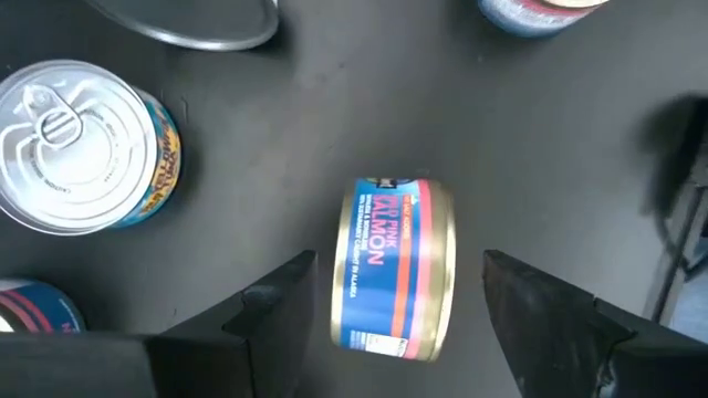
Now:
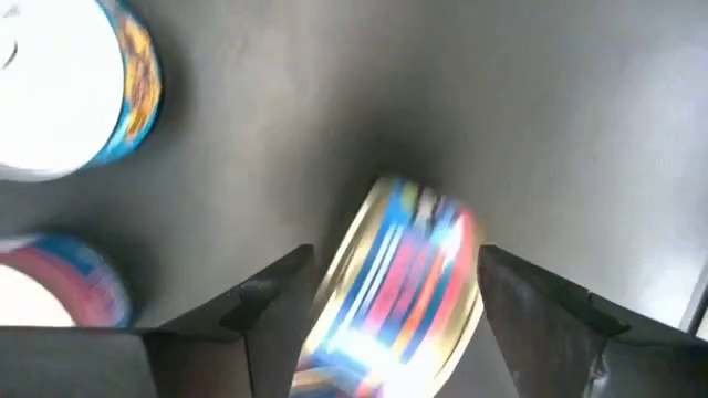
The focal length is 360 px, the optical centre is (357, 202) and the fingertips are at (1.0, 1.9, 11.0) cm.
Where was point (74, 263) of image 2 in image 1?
[49, 311]
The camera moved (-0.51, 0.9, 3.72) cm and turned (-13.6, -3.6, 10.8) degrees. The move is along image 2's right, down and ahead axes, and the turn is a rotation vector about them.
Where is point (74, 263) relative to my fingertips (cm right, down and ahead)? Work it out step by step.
Match in image 1: (49, 311)
Lens distortion: small
Without the rotation = (49, 311) rotated by (13.6, 3.6, -10.8) degrees = (117, 267)
Shift in x = 117 - 74 = 43 px
Pixels from centre = 117 - 357 = -240 px
Depth = (focal length * move right - pixels from centre * move ahead) / shift = (360 * (-0.51) - (-240) * 3.72) / 43 = (-183.6 - (-892.8)) / 43 = 709.2 / 43 = 16.5 cm
Right of the camera ~ -13.2 cm
Down from the camera ~ 2.9 cm
From the fingertips = (right, down, depth) - fingertips = (-13.2, 2.9, 16.5) - (1.0, 1.9, 11.0) = (-14.2, 1.0, 5.5) cm
Between the fingers? no
